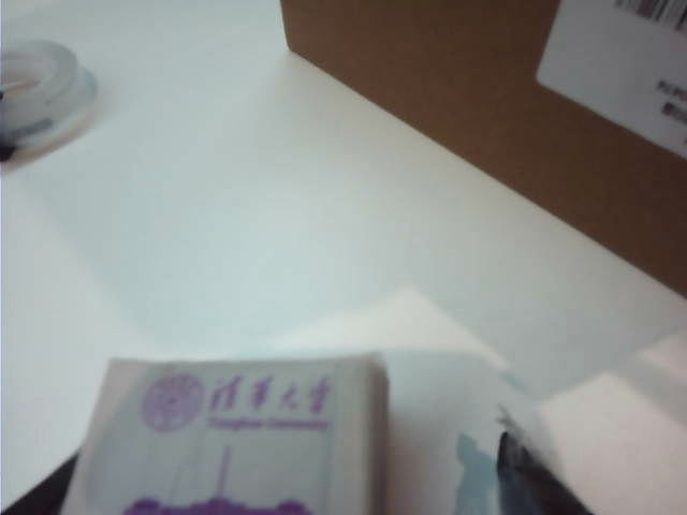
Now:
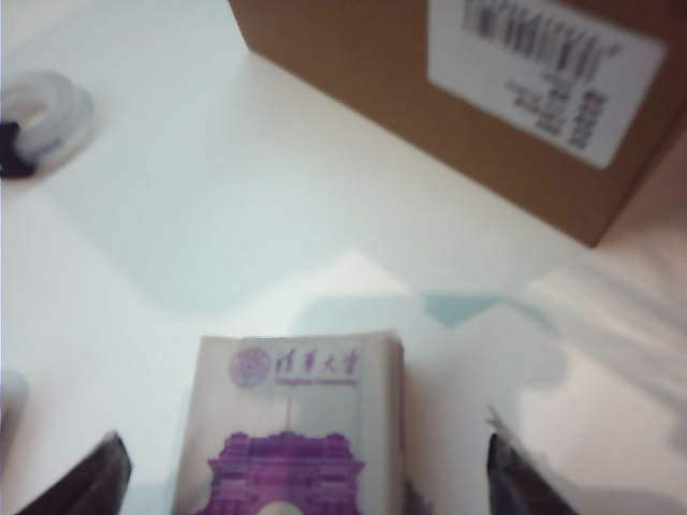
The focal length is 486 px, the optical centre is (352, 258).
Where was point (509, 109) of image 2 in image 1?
[650, 119]
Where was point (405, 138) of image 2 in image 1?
[475, 160]
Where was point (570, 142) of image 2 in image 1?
out of view
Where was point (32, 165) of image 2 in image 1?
[11, 148]
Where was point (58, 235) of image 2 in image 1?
[28, 233]
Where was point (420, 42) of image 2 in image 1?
[536, 29]
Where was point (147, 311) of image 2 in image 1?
[134, 342]
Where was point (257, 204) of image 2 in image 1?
[290, 218]
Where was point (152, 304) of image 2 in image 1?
[143, 332]
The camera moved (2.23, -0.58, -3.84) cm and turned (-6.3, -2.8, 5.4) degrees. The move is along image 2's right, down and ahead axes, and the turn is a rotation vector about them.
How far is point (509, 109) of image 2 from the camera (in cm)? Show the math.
Same point in image 1: (650, 119)
Lens distortion: small
With the camera's turn undone = (650, 119) rotated by (6.3, 2.8, -5.4) degrees = (679, 22)
Disparity in x = 679 - 509 = 170 px
Pixels from centre = 679 - 352 = 327 px
Depth = (focal length * move right - pixels from centre * move ahead) / disparity = (486 * 2.23 - 327 * (-3.84)) / 170 = (1083.78 - (-1255.68)) / 170 = 2339.46 / 170 = 13.8 cm
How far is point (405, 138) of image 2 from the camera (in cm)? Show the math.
Same point in image 1: (475, 160)
Lens distortion: small
With the camera's turn undone = (475, 160) rotated by (6.3, 2.8, -5.4) degrees = (492, 88)
Disparity in x = 492 - 405 = 87 px
Pixels from centre = 492 - 352 = 140 px
Depth = (focal length * move right - pixels from centre * move ahead) / disparity = (486 * 2.23 - 140 * (-3.84)) / 87 = (1083.78 - (-537.6)) / 87 = 1621.38 / 87 = 18.6 cm
